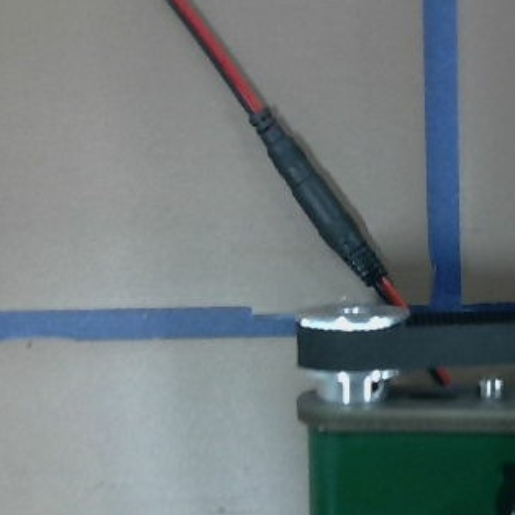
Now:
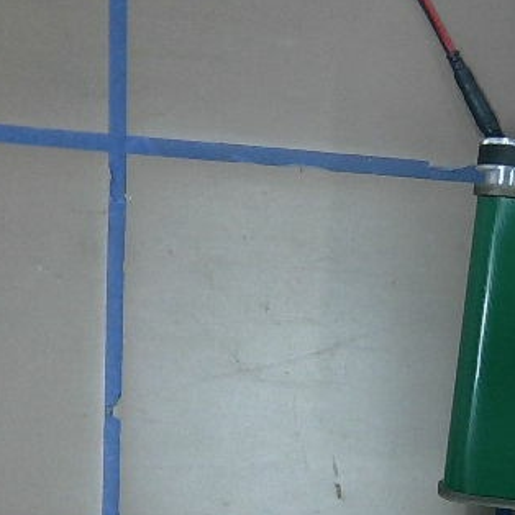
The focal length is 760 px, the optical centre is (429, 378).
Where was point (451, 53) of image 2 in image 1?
[257, 114]
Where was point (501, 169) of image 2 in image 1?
[343, 379]
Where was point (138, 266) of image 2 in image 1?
out of view
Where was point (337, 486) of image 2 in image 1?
out of view
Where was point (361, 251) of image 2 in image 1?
[157, 469]
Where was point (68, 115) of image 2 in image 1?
out of view
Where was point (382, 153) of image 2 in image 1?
[165, 301]
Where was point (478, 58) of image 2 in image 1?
[310, 115]
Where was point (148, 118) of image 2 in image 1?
out of view
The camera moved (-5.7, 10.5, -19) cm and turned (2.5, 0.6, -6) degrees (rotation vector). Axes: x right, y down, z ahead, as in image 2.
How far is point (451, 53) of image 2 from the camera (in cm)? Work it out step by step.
Match in image 1: (257, 114)
Lens distortion: small
Corrected for the turn = (257, 114) rotated by (-2.5, -0.6, 6) degrees = (278, 133)
Disparity in x = 278 - 451 = -173 px
Pixels from centre = 278 - 429 = -151 px
Depth = (focal length * move right - pixels from centre * move ahead) / disparity = (760 * (-5.7) - (-151) * (-19)) / (-173) = (-4332 - 2869) / (-173) = -7201 / (-173) = 41.6 cm
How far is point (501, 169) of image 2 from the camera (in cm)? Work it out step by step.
Match in image 1: (343, 379)
Lens distortion: small
Corrected for the turn = (343, 379) rotated by (-2.5, -0.6, 6) degrees = (334, 403)
Disparity in y = 403 - 169 = 234 px
Pixels from centre = 403 - 378 = 25 px
Depth = (focal length * move down - pixels from centre * move ahead) / disparity = (760 * 10.5 - 25 * (-19)) / 234 = (7980 - (-475)) / 234 = 8455 / 234 = 36.1 cm
